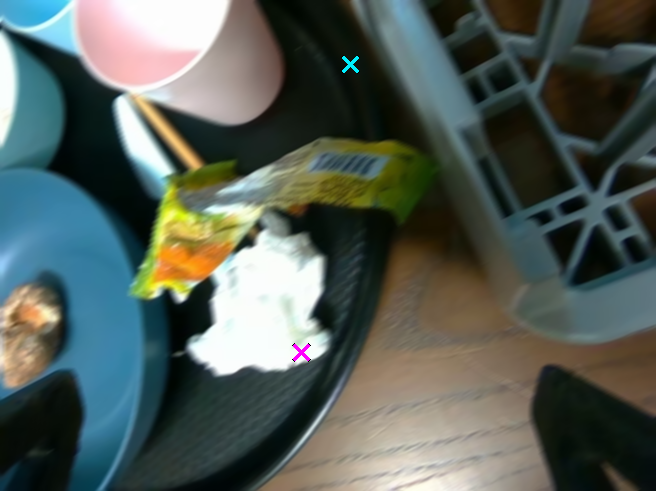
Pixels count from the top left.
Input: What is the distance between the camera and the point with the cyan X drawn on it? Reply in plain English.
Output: About 8.8 inches from the camera.
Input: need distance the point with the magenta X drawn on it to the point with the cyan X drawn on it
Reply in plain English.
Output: Somewhere around 5.7 inches.
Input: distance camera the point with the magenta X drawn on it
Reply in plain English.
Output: The camera is 8.3 inches from the point with the magenta X drawn on it.
